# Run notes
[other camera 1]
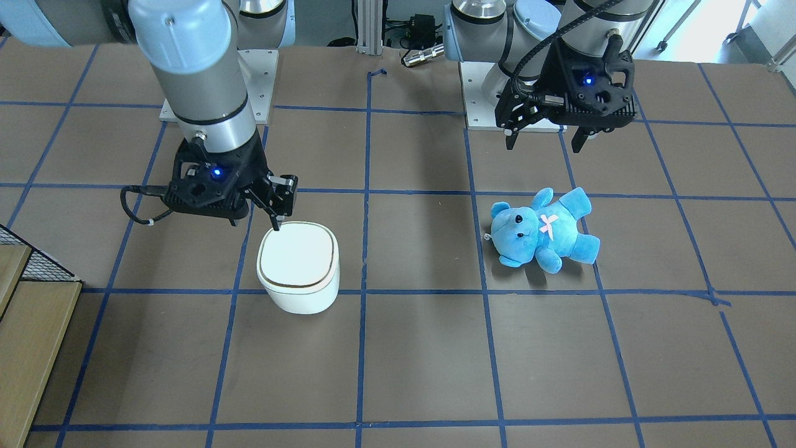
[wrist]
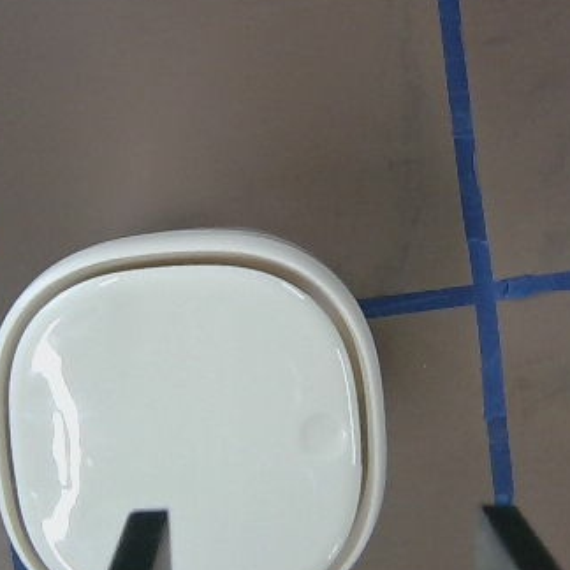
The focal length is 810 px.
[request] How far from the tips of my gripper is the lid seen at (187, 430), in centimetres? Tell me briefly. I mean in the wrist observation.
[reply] 11.3 centimeters away.
